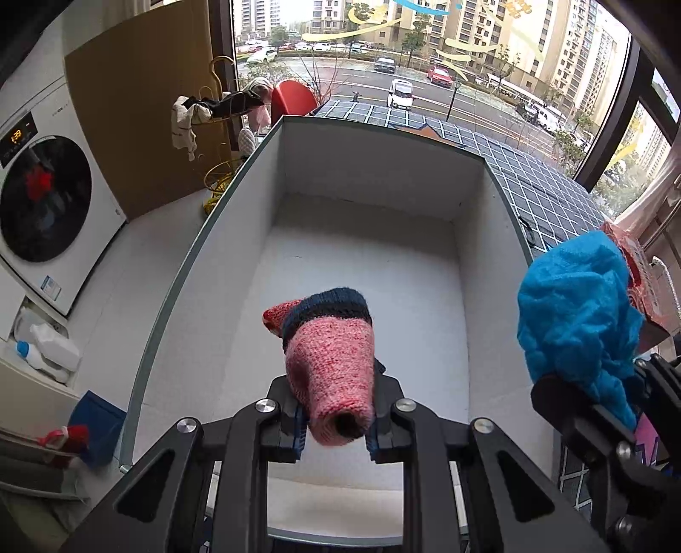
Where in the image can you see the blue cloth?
(574, 314)

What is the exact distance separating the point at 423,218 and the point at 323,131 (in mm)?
145

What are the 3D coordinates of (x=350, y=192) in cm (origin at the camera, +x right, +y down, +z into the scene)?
(1.8, -10.5, 26.6)

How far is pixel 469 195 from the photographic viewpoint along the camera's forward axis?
0.764ft

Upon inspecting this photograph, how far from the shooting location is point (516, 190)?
1.145 ft

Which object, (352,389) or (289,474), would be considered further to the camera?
(289,474)

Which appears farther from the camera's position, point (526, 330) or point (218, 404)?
point (218, 404)

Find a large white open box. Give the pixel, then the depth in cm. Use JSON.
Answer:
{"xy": [383, 179], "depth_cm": 24.5}

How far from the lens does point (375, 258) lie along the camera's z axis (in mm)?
241

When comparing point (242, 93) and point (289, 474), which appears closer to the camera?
point (289, 474)

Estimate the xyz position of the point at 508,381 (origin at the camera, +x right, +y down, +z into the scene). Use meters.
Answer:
(0.115, 0.060, 0.137)

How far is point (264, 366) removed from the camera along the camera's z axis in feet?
0.600

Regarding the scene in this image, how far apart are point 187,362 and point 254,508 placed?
0.101 meters

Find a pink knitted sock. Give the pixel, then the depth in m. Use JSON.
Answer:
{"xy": [330, 362], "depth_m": 0.072}

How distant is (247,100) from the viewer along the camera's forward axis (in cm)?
61.5

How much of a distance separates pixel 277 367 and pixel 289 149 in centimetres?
19.8

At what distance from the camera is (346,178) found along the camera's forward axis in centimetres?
25.2

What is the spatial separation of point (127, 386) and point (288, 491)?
0.849 metres

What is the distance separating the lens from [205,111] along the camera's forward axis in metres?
0.585

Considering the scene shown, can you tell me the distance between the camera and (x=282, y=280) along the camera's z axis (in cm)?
22.1
